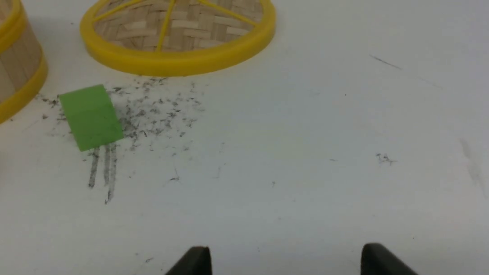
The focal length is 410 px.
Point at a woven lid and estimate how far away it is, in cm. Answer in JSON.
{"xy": [202, 24], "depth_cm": 43.3}
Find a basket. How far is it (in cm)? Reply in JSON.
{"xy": [152, 37], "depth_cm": 41.8}
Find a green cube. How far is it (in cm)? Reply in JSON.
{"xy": [86, 103], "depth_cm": 31.6}
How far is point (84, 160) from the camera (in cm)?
31.9
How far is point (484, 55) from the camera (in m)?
0.433
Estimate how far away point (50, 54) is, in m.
0.445
